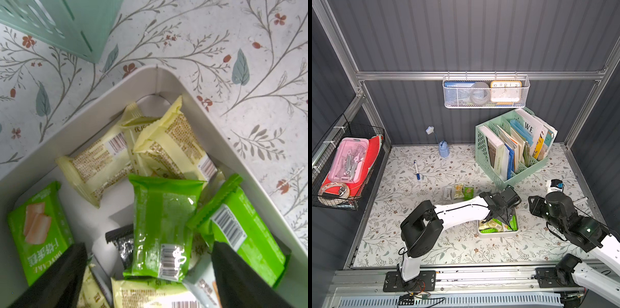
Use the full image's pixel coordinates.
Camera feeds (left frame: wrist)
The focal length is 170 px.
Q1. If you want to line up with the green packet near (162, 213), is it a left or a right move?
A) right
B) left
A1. A)

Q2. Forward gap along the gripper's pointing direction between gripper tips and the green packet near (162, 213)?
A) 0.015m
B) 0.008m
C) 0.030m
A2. C)

